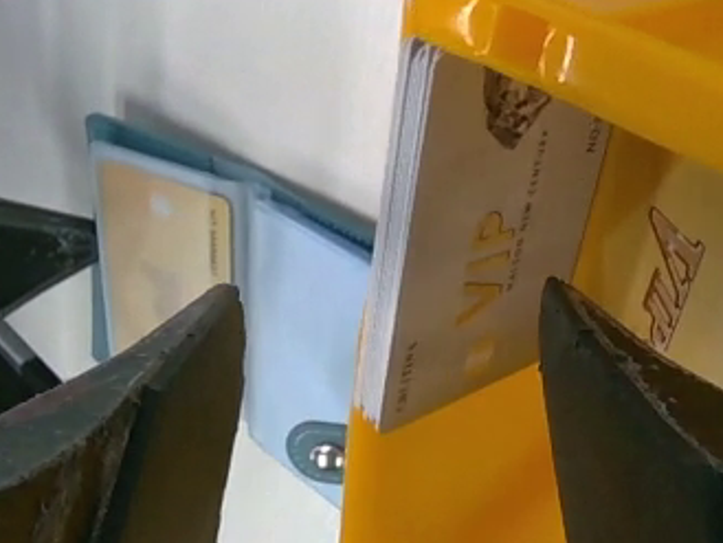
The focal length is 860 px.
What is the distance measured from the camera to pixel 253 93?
0.841 feet

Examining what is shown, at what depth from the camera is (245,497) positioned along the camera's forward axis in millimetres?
350

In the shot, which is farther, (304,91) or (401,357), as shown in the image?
(304,91)

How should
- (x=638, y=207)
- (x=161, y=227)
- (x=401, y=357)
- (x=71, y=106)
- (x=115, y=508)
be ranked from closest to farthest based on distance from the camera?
1. (x=115, y=508)
2. (x=401, y=357)
3. (x=638, y=207)
4. (x=161, y=227)
5. (x=71, y=106)

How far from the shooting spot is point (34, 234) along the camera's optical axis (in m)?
0.288

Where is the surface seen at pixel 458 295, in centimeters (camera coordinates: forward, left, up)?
(15.3, -1.7, -0.4)

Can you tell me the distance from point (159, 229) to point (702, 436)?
0.682ft

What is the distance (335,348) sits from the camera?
0.825 feet

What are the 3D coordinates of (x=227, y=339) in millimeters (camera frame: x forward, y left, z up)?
(135, 20, -10)

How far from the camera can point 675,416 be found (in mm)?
89

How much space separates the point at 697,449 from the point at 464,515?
94 millimetres

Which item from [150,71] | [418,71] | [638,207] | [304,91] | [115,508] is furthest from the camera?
[150,71]

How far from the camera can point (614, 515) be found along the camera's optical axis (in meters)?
0.101

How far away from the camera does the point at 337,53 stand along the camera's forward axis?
0.227 metres

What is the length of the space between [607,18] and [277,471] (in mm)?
262

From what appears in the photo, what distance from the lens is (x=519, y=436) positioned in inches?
7.11

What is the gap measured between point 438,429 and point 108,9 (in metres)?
0.201

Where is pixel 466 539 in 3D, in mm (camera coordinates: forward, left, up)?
(166, -20, -50)

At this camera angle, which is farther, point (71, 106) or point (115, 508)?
point (71, 106)

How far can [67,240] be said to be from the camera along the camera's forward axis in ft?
0.955

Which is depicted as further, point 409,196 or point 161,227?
point 161,227

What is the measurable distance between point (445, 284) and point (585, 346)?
0.038 metres

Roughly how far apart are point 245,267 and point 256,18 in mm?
73
